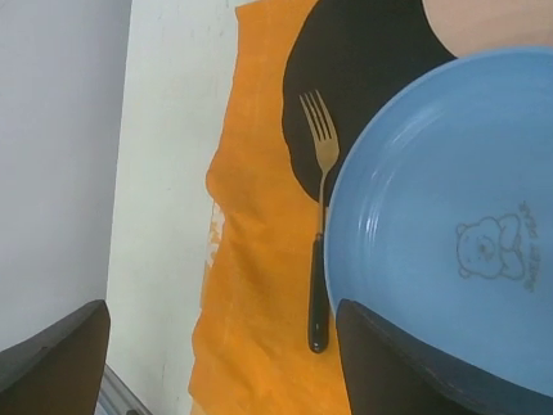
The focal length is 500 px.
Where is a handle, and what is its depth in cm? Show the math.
Position in the image: (318, 325)
Edge pixels: (319, 234), (319, 352)
Apparent size = 352 - 234 = 118 px
Actual size ≈ 8.7 cm
Depth = focal length × actual size / apparent size = 500 × 8.7 / 118 = 36.9 cm
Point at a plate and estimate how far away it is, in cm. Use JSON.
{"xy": [481, 229], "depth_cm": 26.7}
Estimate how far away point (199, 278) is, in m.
0.528
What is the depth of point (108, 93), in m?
0.771
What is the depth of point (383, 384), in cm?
10.6
